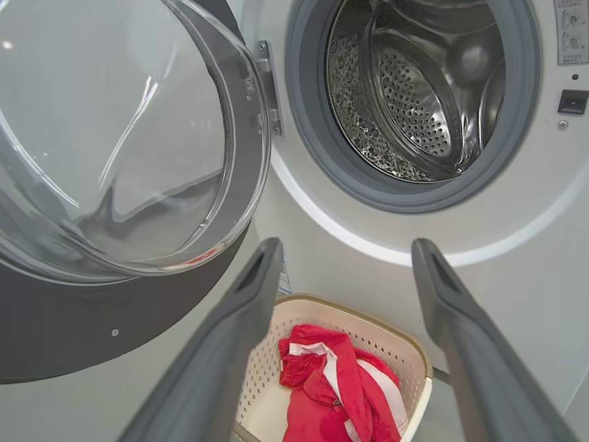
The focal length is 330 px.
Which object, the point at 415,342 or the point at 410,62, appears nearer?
the point at 415,342

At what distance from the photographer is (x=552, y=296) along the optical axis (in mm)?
332

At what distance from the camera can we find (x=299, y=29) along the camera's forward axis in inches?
16.86

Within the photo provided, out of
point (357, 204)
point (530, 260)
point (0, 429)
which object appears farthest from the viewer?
point (0, 429)

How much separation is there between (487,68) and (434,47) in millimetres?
118

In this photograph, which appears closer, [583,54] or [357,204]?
[583,54]

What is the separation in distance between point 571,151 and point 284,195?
1.275 ft

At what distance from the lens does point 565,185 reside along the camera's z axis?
29.5 centimetres

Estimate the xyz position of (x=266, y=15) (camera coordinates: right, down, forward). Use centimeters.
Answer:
(-3.6, -27.0, 45.5)

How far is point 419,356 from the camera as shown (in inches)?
16.26

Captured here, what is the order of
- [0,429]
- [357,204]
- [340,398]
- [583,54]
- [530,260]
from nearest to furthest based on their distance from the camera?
[583,54] → [530,260] → [340,398] → [357,204] → [0,429]

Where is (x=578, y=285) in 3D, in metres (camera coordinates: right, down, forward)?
(0.300, 0.067, 0.310)

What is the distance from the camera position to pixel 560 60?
0.264 meters

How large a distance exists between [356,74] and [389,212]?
1.390 ft

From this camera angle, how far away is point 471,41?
590mm

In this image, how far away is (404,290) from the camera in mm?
471

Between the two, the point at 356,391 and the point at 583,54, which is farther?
the point at 356,391

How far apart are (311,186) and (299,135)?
0.079 m

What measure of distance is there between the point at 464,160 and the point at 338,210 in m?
0.367

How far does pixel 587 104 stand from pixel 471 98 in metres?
0.406

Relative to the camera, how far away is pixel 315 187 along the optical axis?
1.727ft

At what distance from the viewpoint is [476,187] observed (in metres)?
0.354

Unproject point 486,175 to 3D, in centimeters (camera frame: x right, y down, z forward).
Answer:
(20.9, -5.1, 34.1)
